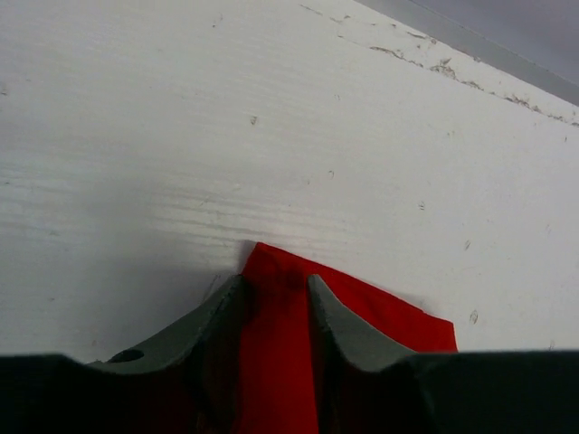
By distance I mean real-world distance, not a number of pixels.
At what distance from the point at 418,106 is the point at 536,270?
15.1 cm

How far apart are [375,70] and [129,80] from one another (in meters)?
0.119

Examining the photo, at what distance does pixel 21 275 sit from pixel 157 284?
0.146ft

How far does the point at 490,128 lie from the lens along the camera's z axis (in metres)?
0.223

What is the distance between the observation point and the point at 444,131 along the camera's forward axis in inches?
8.08

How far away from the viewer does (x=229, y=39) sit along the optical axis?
0.490 ft

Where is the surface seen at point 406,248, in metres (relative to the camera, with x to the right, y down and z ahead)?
(0.061, 0.015, 0.193)

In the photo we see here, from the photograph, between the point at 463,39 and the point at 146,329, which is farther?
the point at 463,39

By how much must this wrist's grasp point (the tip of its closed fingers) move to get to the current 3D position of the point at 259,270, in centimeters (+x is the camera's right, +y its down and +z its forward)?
(-0.7, -0.2, 0.5)

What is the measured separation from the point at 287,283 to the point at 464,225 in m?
0.123

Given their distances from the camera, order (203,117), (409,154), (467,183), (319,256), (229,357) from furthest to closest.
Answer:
(467,183) > (409,154) > (319,256) > (203,117) > (229,357)

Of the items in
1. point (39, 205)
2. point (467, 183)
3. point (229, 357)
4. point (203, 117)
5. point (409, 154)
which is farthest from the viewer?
point (467, 183)

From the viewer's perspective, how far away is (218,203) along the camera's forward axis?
0.485 ft

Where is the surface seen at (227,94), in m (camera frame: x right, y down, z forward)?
(-0.029, -0.053, 0.149)

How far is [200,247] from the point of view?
0.145m

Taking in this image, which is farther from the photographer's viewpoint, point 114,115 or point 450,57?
point 450,57

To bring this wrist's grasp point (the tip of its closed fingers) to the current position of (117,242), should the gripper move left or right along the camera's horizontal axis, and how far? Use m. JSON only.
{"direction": "left", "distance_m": 0.059}

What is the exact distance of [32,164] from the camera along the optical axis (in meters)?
0.120

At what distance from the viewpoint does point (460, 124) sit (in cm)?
21.1

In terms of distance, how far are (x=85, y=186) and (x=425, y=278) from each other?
0.173m

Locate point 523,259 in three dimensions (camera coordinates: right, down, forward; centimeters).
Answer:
(15.6, 2.7, 23.9)

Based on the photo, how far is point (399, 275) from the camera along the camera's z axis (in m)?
0.191

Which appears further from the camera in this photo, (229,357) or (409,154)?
(409,154)

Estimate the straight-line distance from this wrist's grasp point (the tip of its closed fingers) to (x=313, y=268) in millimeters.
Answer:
23

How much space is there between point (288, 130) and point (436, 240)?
0.108 m

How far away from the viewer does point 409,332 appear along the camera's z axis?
0.615 ft

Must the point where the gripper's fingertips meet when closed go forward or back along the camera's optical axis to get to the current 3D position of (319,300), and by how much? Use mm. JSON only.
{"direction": "back", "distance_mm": 39}
